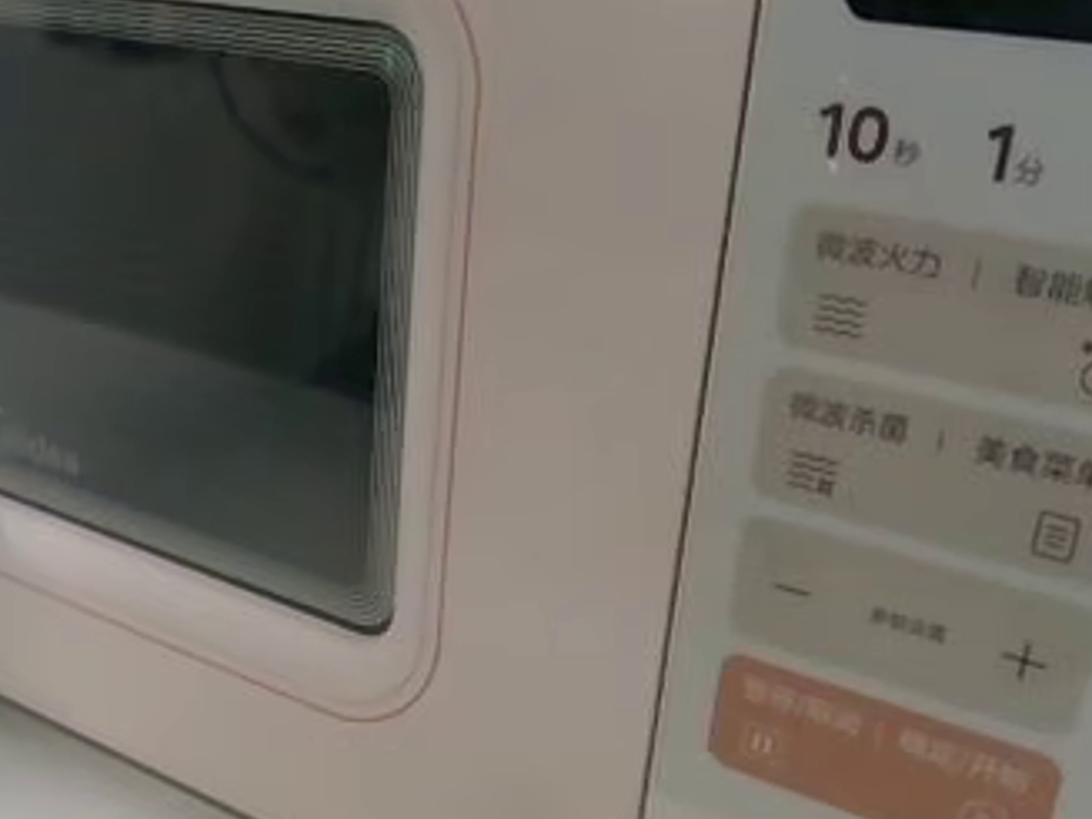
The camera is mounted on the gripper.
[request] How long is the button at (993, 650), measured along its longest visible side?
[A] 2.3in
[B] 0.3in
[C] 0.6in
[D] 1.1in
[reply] [A]
